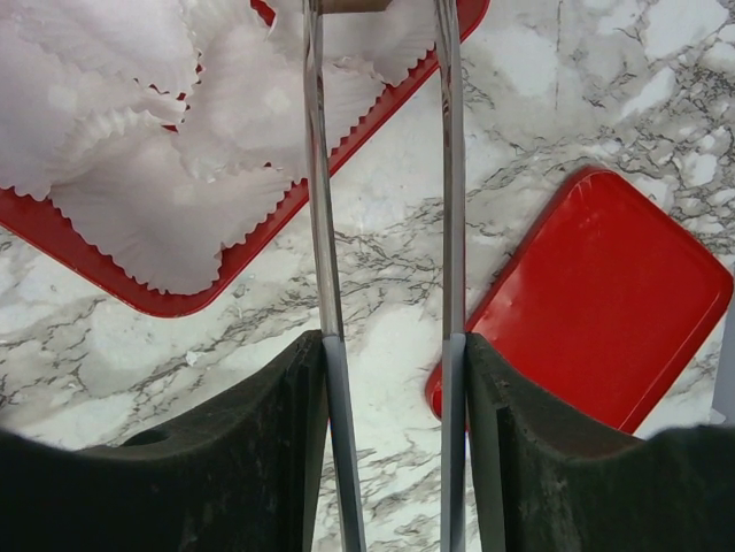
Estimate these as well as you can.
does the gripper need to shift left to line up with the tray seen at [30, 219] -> Yes
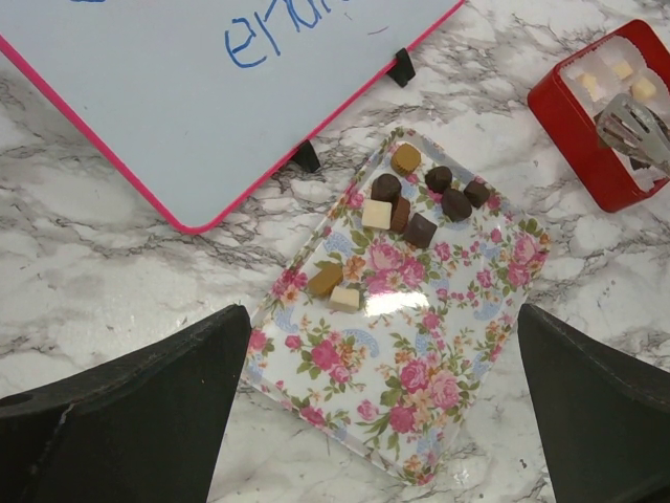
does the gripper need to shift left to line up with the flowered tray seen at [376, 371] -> Yes
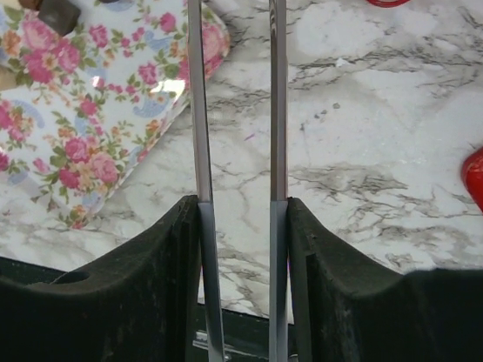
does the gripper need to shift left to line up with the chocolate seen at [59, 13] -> Yes
